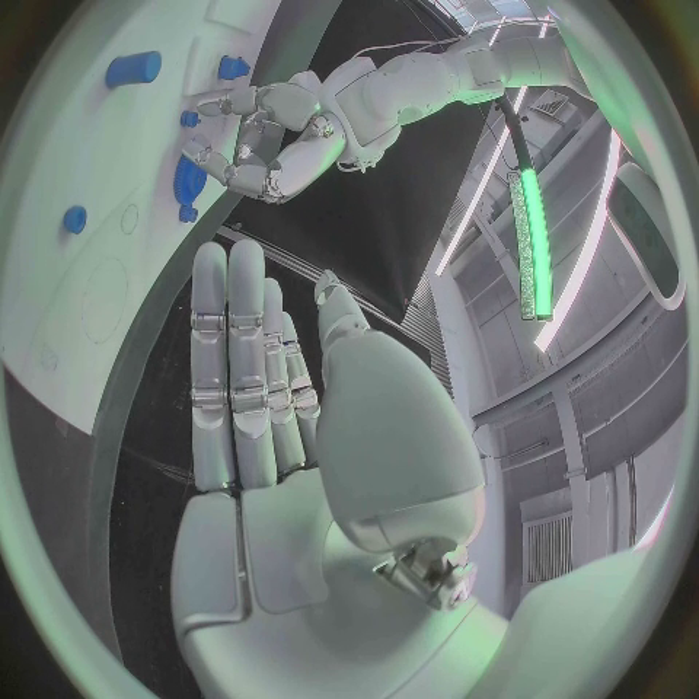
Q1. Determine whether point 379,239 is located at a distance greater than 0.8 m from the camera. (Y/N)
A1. Y

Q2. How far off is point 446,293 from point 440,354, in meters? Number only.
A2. 1.02

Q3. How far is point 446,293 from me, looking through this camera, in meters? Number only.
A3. 2.37

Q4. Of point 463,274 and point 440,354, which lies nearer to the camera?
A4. point 440,354

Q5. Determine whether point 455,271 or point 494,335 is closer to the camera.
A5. point 494,335

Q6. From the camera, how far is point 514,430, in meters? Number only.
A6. 1.75

